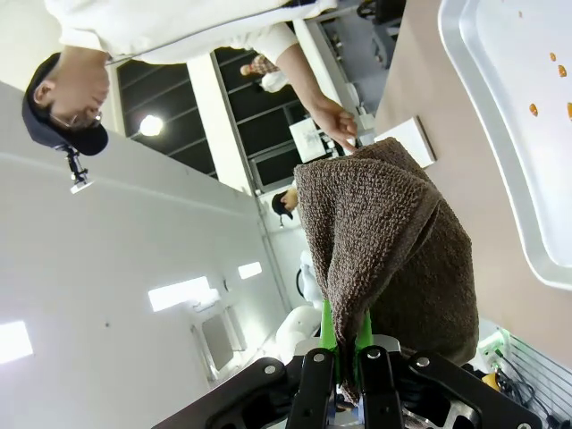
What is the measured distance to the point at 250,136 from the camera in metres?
5.83

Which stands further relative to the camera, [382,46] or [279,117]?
[279,117]

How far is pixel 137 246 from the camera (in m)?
2.46

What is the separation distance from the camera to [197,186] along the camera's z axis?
4057 millimetres

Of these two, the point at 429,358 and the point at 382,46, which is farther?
the point at 382,46

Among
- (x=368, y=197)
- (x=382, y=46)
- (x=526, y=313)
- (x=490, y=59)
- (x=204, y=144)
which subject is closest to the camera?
(x=368, y=197)

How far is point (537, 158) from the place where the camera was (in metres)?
0.27

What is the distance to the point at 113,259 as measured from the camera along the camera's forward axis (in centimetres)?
212.2

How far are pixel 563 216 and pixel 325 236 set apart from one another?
0.30 m

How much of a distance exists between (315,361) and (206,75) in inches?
253.94

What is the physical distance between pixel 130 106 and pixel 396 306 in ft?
21.48

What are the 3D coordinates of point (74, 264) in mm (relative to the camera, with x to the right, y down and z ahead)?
(-1290, 249, 1746)

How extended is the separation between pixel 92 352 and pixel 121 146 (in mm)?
1834

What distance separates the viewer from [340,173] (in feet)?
0.43

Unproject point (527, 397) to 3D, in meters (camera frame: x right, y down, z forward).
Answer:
(0.649, 0.456, 0.589)

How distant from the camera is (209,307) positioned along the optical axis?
3.22m

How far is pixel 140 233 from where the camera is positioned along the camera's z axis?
255.2 centimetres
